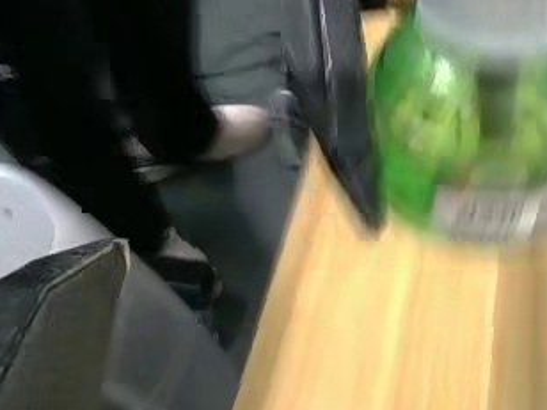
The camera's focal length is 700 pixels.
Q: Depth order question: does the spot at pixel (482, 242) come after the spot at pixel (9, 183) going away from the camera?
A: No.
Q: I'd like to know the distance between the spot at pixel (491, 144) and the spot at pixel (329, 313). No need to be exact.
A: 20 cm.
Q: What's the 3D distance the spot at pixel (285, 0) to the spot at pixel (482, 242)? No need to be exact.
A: 6 cm.
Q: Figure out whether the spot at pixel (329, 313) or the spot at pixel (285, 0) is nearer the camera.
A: The spot at pixel (285, 0).
